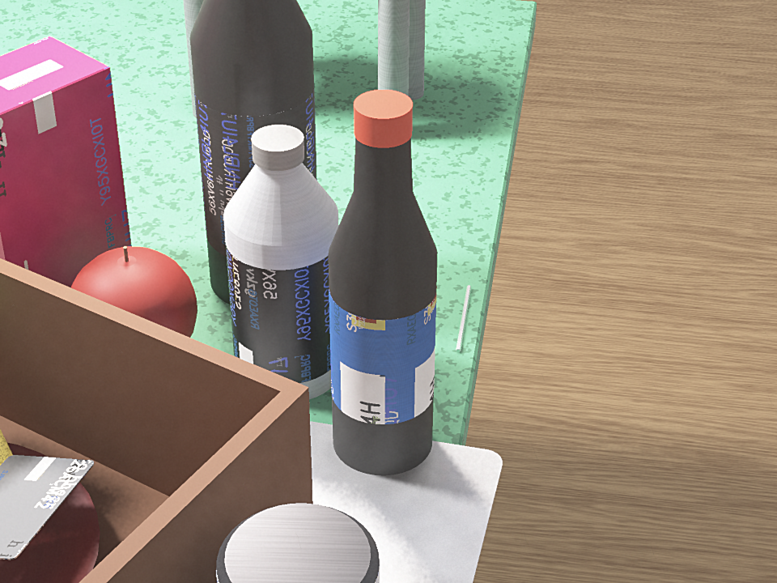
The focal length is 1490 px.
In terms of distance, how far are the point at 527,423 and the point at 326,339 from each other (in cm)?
133.6

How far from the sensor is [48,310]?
32.44 inches

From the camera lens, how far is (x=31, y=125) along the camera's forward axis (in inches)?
35.81

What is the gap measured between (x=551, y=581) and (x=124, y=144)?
40.29 inches

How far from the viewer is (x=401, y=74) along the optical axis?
1.150 metres

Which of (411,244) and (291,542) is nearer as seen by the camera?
(291,542)

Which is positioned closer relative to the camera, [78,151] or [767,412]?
[78,151]

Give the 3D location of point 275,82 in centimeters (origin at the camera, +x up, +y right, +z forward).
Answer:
(12.7, -6.9, 90.5)

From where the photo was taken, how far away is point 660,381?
229.5 centimetres

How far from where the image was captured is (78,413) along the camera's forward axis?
0.861m

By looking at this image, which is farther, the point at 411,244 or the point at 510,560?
the point at 510,560

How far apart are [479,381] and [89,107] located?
141.7 centimetres

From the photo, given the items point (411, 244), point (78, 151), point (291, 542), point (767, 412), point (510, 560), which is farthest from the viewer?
point (767, 412)

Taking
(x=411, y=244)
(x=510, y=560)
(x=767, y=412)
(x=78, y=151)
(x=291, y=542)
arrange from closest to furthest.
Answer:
1. (x=291, y=542)
2. (x=411, y=244)
3. (x=78, y=151)
4. (x=510, y=560)
5. (x=767, y=412)

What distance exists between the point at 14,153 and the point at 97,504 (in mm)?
223

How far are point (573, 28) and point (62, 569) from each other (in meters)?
2.637

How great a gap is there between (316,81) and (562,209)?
146.9cm

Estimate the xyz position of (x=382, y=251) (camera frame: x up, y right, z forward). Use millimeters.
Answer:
(21, -3, 786)

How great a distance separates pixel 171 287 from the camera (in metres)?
0.917

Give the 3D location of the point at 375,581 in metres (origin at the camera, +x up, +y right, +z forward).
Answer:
(-0.130, -0.006, 0.668)

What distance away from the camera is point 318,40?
1322mm

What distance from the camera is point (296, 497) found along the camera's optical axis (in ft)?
2.560

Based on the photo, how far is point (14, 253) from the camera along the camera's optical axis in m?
0.942
